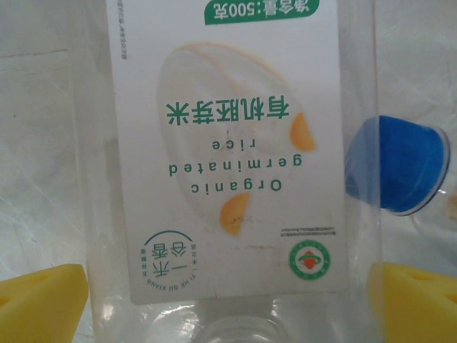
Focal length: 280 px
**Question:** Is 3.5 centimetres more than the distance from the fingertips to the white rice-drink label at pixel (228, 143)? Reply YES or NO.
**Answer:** NO

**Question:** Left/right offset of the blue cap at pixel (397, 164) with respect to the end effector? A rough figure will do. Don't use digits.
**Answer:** Right by five centimetres

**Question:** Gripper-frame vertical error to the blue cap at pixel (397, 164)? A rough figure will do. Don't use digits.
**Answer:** Up by four centimetres

